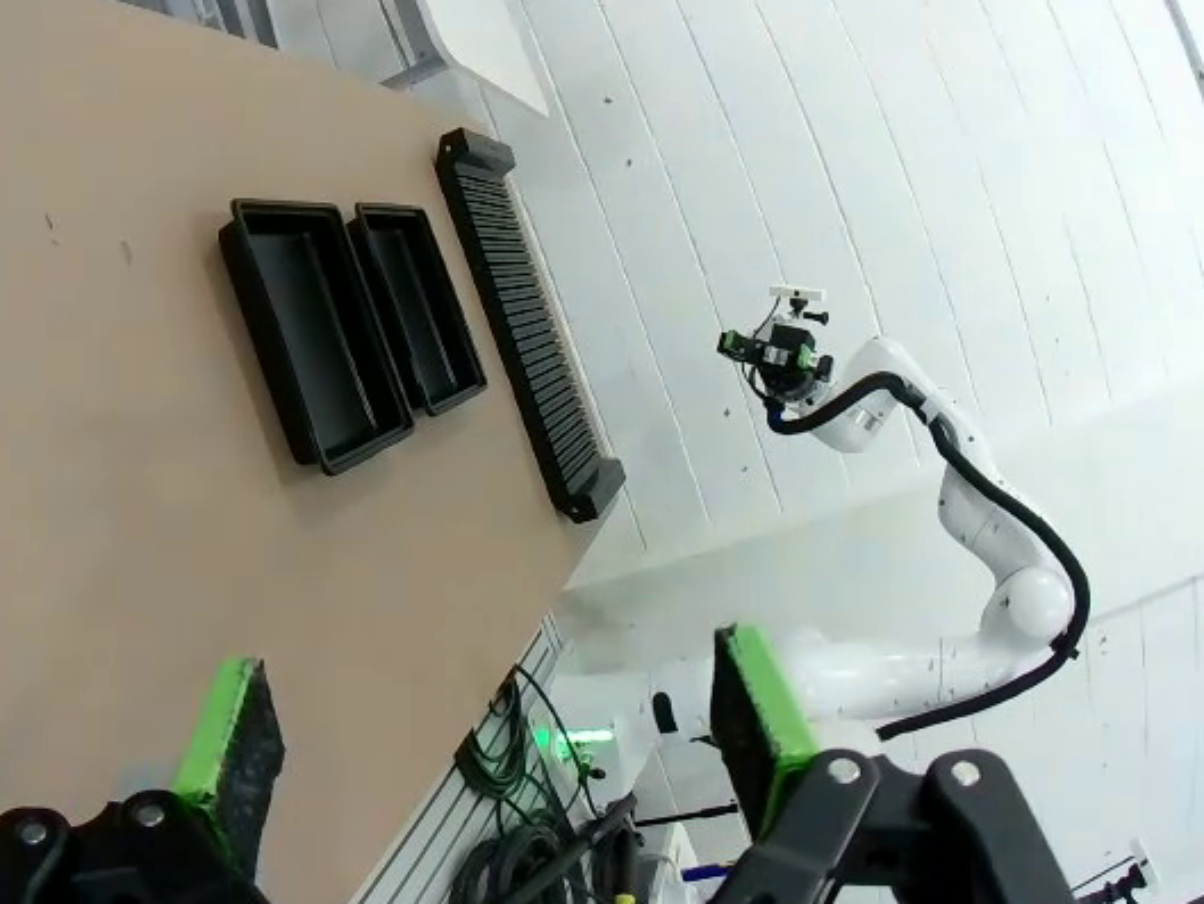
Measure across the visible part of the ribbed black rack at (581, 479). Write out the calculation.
True size ≈ 46.8 cm
Edges: (462, 130), (597, 515)
Size in the image = √((597 − 462)² + (515 − 130)²) = 408 px
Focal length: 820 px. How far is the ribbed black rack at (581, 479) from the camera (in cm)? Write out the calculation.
Depth = focal length × true size / size in the image = 820 × 46.8 / 408 = 94.1 cm
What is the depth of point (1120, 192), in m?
1.646
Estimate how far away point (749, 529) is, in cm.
208.2
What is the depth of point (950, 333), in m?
1.843
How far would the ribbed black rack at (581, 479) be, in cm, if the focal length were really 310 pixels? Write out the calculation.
Depth = focal length × true size / size in the image = 310 × 46.8 / 408 = 35.6 cm
